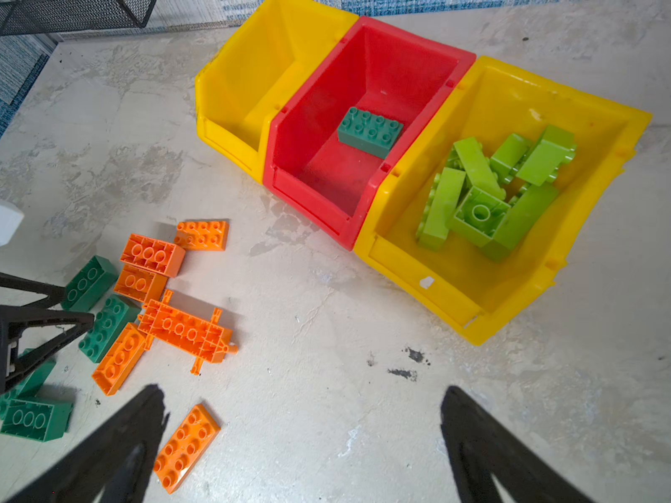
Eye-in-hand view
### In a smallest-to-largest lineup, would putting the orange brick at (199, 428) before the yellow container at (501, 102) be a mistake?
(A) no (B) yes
(A) no

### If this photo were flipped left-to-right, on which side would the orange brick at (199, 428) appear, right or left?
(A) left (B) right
(B) right

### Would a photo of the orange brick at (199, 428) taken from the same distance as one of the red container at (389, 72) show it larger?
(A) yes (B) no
(B) no

